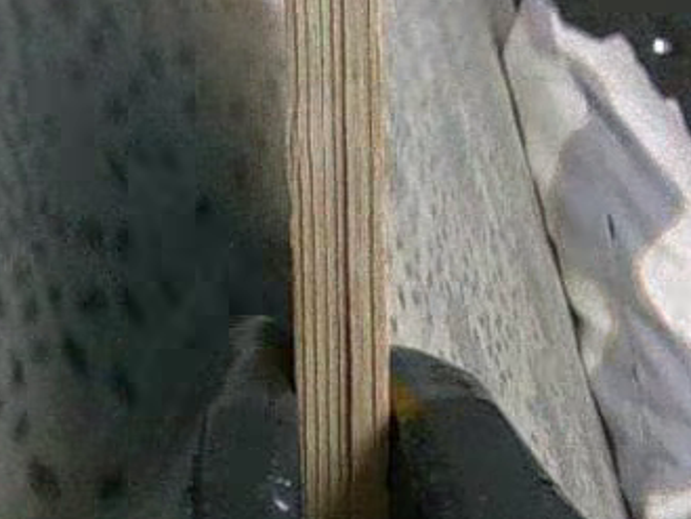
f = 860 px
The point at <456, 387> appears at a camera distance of 3in.
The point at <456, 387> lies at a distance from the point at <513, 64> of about 35in.
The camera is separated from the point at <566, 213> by 35in.
